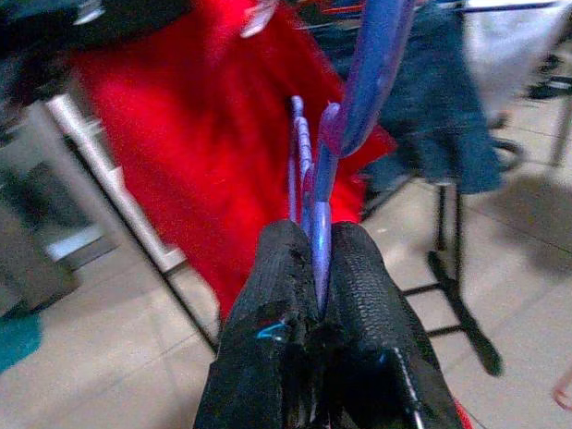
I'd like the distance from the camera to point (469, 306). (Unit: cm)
91.3 cm
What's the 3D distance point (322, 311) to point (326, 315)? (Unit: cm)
0.2 cm
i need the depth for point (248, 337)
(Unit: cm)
6.0 cm
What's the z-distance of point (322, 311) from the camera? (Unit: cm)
7.0 cm
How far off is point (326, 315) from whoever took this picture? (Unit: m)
0.068 m
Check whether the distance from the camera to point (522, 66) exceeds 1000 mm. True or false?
false
